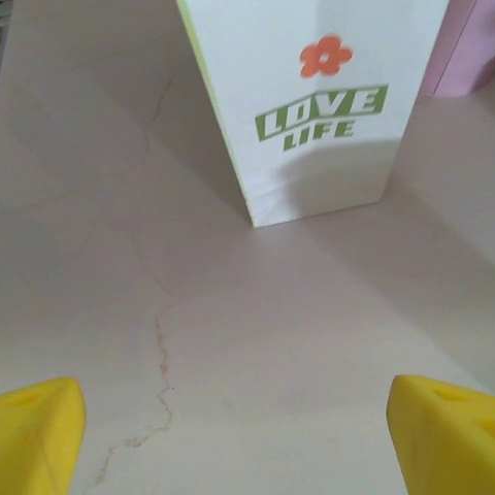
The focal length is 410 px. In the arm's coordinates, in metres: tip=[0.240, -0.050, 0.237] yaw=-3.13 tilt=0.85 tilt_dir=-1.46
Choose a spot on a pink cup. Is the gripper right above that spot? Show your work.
Pink cup: pixel (475, 52)
Where the gripper would land: (272, 410)
Error right in the picture ≈ 0.177 m
Error up in the picture ≈ 0.259 m
Picture right, in the arm's axes = (cos(yaw), sin(yaw)) = (cos(-3.13), sin(-3.13)) = (-1.000, -0.012)
Picture up, in the arm's axes = (-sin(yaw), cos(yaw)) = (0.012, -1.000)
Move = error right × picture right + error up × picture up = 0.177 × (-1.000, -0.012) + 0.259 × (0.012, -1.000) = (-0.174, -0.261) m
New position = tip + move = (0.240, -0.050) + (-0.174, -0.261) = (0.066, -0.311) m
Length of the move = √((-0.174)² + (-0.261)²) = 0.314 m
Lined up (within 0.02 m)? 0.314 ≥ 0.02, so no
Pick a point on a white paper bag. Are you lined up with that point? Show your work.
White paper bag: pixel (316, 112)
Where the gripper would land: (272, 410)
Error right in the picture ≈ 0.039 m
Error up in the picture ≈ 0.157 m
Picture right, in the arm's axes = (cos(yaw), sin(yaw)) = (cos(-3.13), sin(-3.13)) = (-1.000, -0.012)
Picture up, in the arm's axes = (-sin(yaw), cos(yaw)) = (0.012, -1.000)
Move = error right × picture right + error up × picture up = 0.039 × (-1.000, -0.012) + 0.157 × (0.012, -1.000) = (-0.037, -0.157) m
New position = tip + move = (0.240, -0.050) + (-0.037, -0.157) = (0.203, -0.207) m
Length of the move = √((-0.037)² + (-0.157)²) = 0.161 m
Lined up (within 0.02 m)? 0.161 ≥ 0.02, so no
